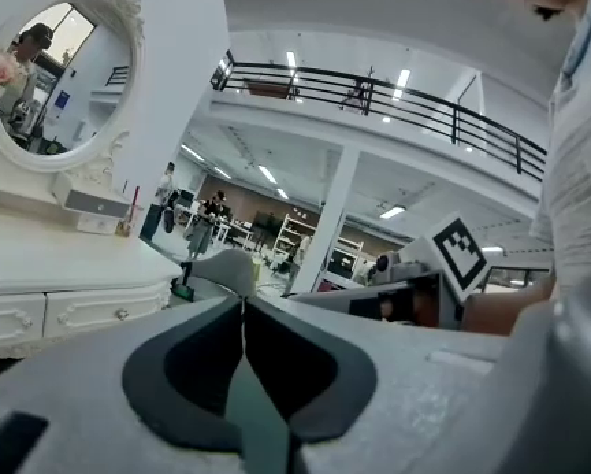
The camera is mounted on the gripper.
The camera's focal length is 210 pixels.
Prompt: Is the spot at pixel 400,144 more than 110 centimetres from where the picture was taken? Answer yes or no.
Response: yes

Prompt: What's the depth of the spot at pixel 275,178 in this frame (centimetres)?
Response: 464.2 centimetres

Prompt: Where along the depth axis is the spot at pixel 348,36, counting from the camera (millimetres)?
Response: 2714 millimetres

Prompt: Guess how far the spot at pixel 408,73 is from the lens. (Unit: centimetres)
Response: 302.7 centimetres

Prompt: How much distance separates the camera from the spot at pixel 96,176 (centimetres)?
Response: 53.2 centimetres

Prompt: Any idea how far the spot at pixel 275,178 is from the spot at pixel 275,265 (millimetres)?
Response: 1987 millimetres

